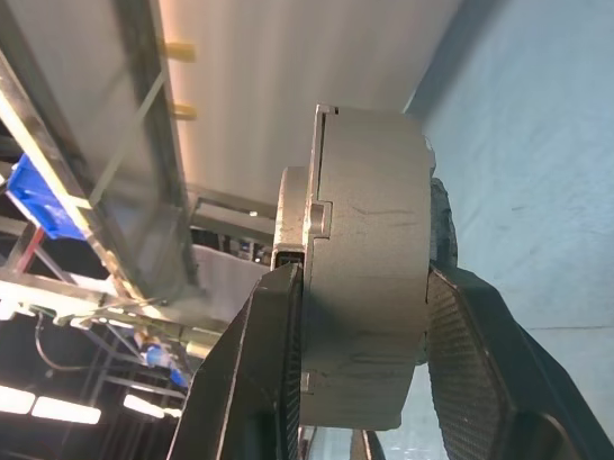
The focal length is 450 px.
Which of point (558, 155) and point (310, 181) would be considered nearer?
point (310, 181)

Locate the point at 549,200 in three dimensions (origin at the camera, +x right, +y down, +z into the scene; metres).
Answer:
(0.148, -0.018, 0.270)

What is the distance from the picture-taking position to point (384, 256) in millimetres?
89

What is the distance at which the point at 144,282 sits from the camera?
79.4cm

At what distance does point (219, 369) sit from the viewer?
6.7 cm

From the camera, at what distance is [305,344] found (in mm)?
93

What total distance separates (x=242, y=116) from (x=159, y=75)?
246mm

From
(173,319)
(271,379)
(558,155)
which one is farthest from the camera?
(173,319)

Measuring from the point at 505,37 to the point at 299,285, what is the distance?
40.7 cm

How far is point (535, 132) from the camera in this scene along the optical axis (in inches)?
12.05

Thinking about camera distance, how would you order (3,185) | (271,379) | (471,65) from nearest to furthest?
(271,379) < (471,65) < (3,185)

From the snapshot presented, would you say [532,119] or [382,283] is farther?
[532,119]

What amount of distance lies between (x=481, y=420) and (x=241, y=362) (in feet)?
0.12

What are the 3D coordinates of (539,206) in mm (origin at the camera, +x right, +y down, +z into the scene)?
(147, -15, 280)

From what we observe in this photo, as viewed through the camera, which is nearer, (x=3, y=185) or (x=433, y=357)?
(x=433, y=357)

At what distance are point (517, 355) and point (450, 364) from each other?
13mm

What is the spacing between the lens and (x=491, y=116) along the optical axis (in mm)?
390

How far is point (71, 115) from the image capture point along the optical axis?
0.43 m

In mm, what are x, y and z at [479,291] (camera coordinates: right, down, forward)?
(30, 11, 77)

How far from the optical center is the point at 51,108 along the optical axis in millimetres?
395

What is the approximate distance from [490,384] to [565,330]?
0.20 metres

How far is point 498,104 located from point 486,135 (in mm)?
28

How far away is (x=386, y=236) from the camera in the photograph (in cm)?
9.0
